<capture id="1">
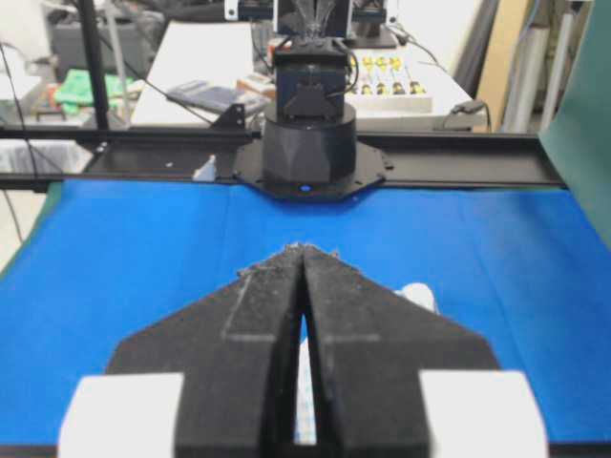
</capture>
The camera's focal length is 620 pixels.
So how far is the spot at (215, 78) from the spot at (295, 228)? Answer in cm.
56.6cm
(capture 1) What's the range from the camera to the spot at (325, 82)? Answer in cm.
70.1cm
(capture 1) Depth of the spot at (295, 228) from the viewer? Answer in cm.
67.2cm
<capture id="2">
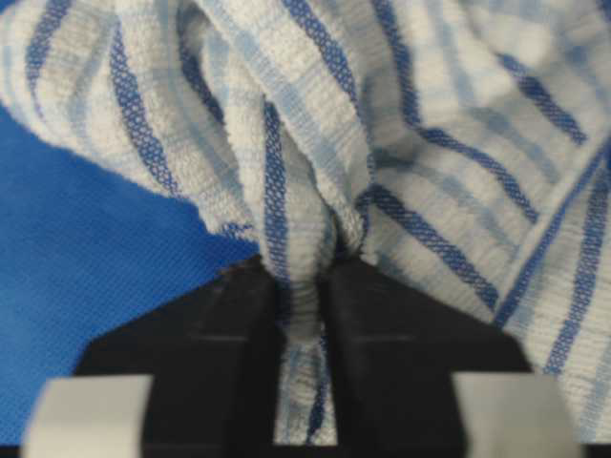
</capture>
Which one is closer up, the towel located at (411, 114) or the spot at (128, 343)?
the spot at (128, 343)
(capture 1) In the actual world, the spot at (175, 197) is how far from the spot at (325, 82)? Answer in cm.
21.8cm
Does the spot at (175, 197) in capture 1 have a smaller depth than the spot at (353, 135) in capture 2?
no
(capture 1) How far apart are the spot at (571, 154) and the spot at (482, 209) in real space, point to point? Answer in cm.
14.9cm
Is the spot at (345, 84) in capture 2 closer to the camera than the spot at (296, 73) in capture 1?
yes
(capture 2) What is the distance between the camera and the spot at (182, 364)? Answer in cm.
8.2cm
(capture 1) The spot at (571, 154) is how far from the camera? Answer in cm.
76.4cm
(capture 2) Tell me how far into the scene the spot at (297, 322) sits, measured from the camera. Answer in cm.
12.6cm
